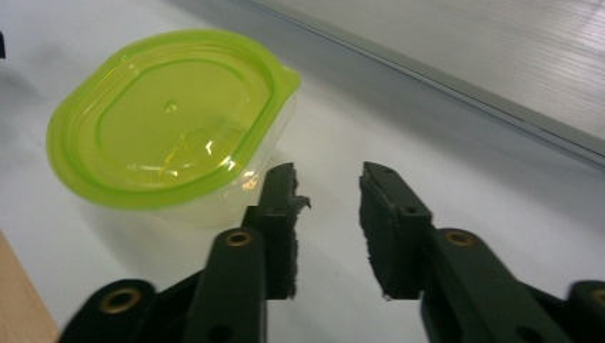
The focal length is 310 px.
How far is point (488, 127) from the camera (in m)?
0.189
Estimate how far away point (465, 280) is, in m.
0.057
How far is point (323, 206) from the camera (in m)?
0.175
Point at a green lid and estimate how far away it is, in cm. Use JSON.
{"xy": [160, 125], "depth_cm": 14.3}
